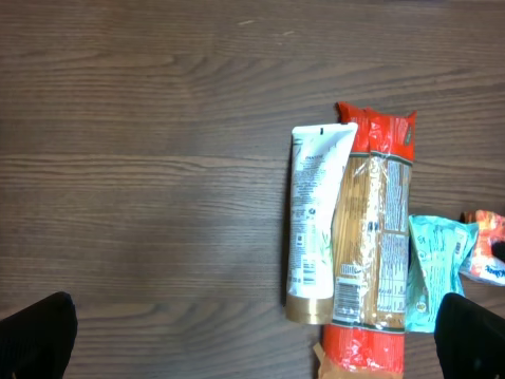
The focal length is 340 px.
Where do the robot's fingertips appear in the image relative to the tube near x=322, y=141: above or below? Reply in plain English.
The robot's fingertips appear below the tube near x=322, y=141 in the image.

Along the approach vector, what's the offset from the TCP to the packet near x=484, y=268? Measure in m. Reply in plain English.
In the pointing direction, the distance still to close between the jaws and the packet near x=484, y=268 is 0.227 m.

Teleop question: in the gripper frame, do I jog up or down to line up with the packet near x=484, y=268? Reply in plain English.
In the gripper frame, pointing straight at the packet near x=484, y=268 requires the gripper to move down.

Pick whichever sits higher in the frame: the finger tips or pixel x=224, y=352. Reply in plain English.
The finger tips are higher in the frame.

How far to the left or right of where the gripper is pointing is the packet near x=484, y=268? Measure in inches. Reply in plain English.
Centering the tool tip on the packet near x=484, y=268 calls for a sideways translation of 10.1 in to the right.

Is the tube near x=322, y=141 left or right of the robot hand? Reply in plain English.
To grasp the tube near x=322, y=141, the jaws have to slide right.

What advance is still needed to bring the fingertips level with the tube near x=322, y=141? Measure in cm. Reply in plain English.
For the fingertips to be even with the tube near x=322, y=141, the arm must advance 28.6 cm.

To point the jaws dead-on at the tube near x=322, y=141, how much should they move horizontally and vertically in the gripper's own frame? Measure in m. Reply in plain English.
The in-plane displacement from the gripper axis to the tube near x=322, y=141 amounts to 0.079 m to the right and 0.043 m down.

